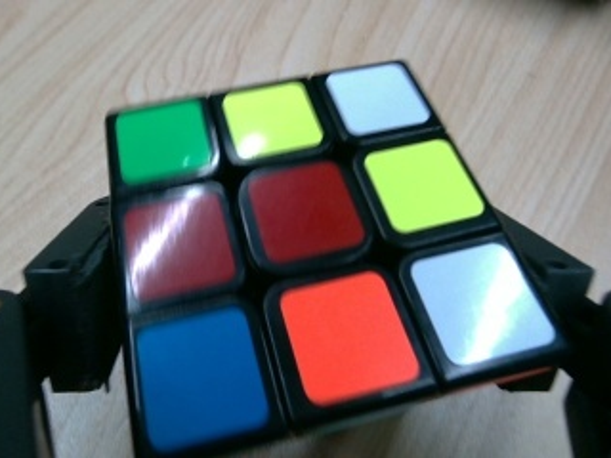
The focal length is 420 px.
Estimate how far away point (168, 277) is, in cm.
6.7
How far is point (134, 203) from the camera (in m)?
0.073
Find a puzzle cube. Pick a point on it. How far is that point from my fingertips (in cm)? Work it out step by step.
Where the fingertips would meet: pixel (274, 211), depth ≈ 10.8 cm
Puzzle cube: pixel (310, 258), depth ≈ 6.8 cm
Ahead = object depth - fingertip depth = 6.8 - 10.8 = -4.0 cm
Right of the fingertips ≈ 0.4 cm
Down from the fingertips ≈ 0.9 cm
Distance = √(ahead² + right² + down²) = √((-4.0)² + 0.4² + 0.9²) = 4.1 cm
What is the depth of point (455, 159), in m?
0.076
